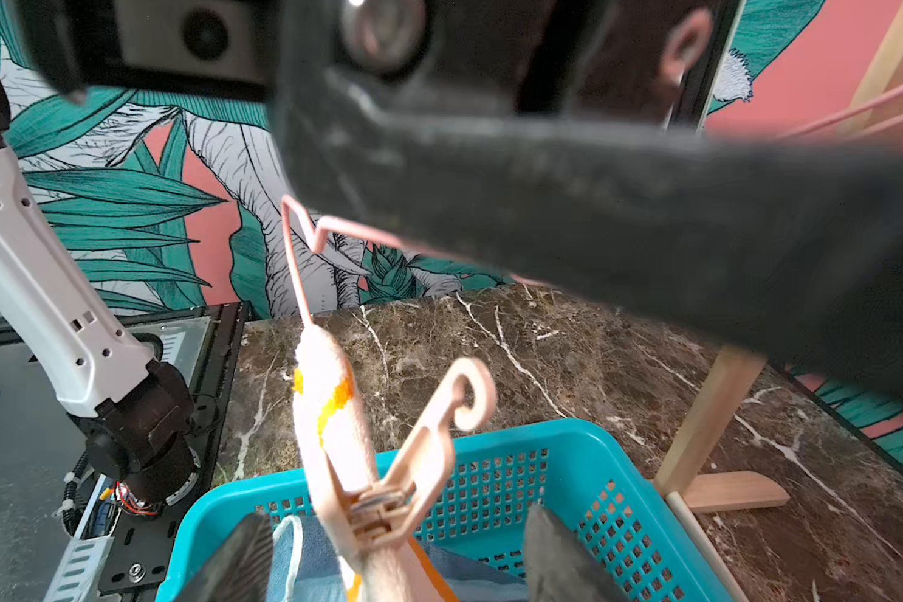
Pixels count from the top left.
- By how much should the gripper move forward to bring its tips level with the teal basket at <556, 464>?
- 19.9 centimeters.
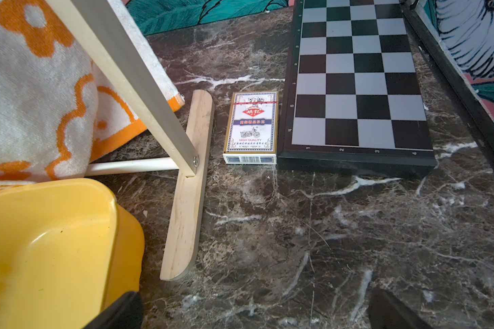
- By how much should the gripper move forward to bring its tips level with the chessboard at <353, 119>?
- 17.0 centimeters.
